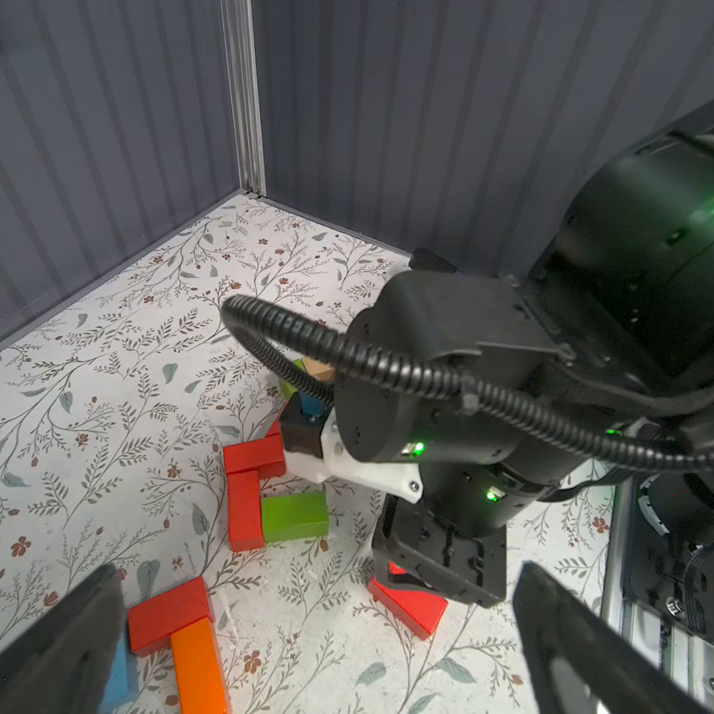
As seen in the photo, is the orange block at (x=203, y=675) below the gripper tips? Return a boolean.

True.

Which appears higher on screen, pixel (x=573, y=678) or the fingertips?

In the image, the fingertips appear higher than pixel (x=573, y=678).

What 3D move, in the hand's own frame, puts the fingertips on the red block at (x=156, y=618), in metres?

In the gripper's own frame, the offset from the fingertips to the red block at (x=156, y=618) is 0.124 m to the left, 0.221 m down and 0.128 m forward.

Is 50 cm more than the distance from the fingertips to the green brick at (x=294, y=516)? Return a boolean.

True

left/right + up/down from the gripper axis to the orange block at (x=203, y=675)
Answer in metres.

Go 0.081 m to the left and 0.233 m down.

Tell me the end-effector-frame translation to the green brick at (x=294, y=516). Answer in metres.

The fingertips will meet the green brick at (x=294, y=516) after a gripper-frame move of 0.019 m to the left, 0.196 m down and 0.199 m forward.

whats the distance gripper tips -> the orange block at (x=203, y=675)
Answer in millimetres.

It measures 266 mm.

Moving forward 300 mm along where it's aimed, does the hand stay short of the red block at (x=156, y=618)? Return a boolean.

False

